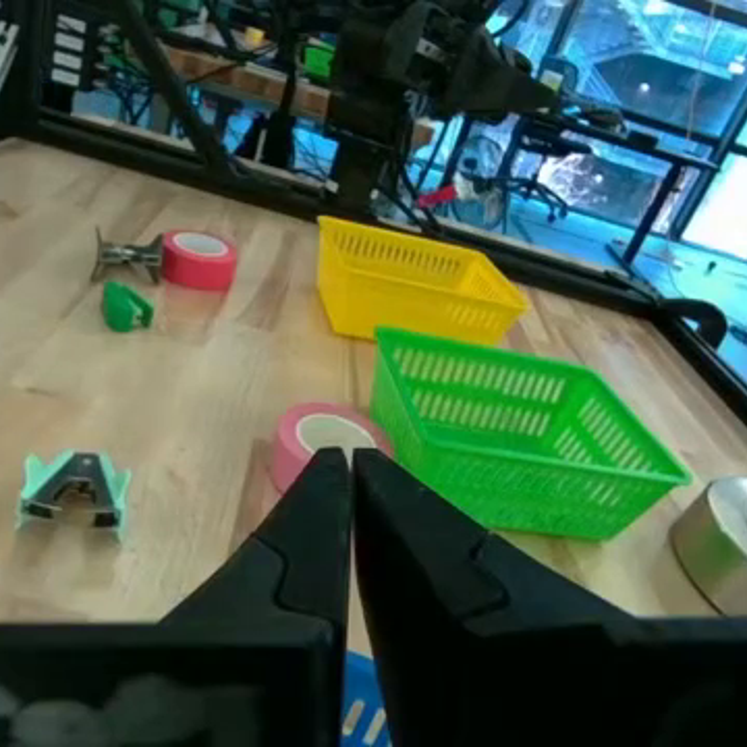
If we cropped this photo down to only its right half, would the part of the green tray at pixel x=555, y=480 still be in it? yes
Which side of the image is free of the green tray at pixel x=555, y=480, left or right? left
